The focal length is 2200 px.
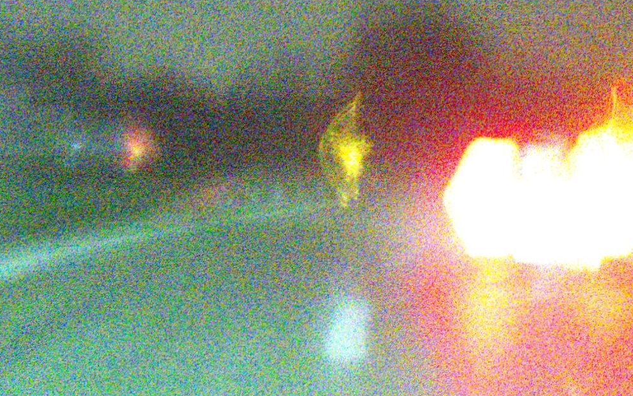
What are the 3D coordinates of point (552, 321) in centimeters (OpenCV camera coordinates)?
(213, 111, 1998)

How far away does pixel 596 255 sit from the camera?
80.5ft

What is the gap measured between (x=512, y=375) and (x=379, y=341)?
231 cm

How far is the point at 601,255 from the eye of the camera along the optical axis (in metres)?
24.5

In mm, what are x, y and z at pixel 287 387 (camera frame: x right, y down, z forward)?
(-181, 1209, 14080)

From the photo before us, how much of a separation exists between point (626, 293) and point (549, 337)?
16.6ft

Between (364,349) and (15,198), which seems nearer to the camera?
(364,349)

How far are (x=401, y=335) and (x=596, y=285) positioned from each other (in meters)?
6.47

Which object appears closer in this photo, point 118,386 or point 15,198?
point 118,386

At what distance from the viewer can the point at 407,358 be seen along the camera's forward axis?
1632 cm

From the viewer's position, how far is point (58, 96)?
25.4 m

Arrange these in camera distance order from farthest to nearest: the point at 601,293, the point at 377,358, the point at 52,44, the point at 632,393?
the point at 52,44 → the point at 601,293 → the point at 377,358 → the point at 632,393

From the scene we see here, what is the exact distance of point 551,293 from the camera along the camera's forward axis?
2458 cm

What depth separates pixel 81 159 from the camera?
25487mm

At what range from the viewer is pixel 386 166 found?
53.9 meters

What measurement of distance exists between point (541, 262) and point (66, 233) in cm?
551

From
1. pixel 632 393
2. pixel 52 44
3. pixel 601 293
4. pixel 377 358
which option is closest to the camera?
pixel 632 393

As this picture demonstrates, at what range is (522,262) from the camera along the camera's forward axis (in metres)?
24.6

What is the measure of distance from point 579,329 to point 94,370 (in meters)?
6.20

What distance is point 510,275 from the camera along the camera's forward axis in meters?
24.6

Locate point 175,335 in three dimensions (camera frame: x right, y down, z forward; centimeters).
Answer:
(-117, 113, 1823)

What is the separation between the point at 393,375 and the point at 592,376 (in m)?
1.71

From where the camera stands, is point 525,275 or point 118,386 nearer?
point 118,386
